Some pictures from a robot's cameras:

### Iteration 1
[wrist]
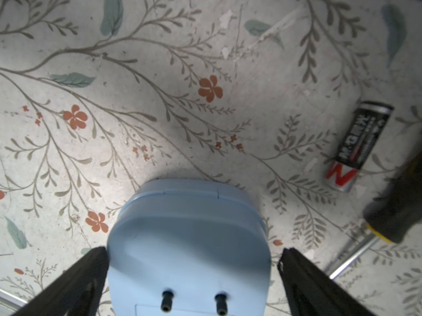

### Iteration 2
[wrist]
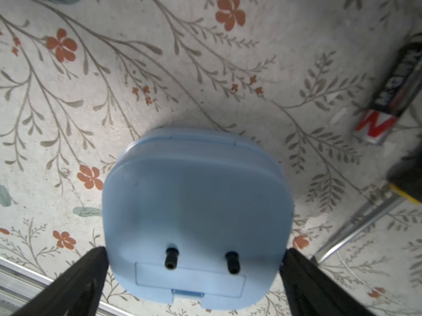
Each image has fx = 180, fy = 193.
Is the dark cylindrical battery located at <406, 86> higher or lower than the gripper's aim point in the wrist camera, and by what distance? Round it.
up by 8 cm
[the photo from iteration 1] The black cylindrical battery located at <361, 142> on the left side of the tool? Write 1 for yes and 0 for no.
0
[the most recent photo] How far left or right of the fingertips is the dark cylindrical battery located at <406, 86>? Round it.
right by 9 cm
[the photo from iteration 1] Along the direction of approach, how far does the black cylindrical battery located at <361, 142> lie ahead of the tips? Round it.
3 cm
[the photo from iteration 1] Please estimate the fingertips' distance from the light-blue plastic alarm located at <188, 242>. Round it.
1 cm
